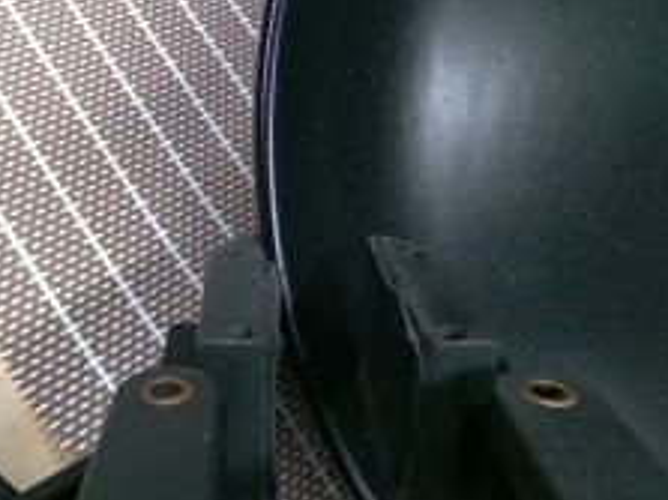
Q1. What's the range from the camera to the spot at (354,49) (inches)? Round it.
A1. About 5 inches.

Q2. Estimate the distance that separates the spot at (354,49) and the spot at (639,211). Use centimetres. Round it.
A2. I'd say 9 centimetres.

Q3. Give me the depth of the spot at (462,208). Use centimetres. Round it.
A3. 14 centimetres from the camera.

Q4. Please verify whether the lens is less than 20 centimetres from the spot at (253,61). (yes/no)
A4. Yes.

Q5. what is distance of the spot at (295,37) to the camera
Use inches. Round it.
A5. Looks like 4 inches.

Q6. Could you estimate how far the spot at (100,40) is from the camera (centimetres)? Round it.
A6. Estimated at 14 centimetres.

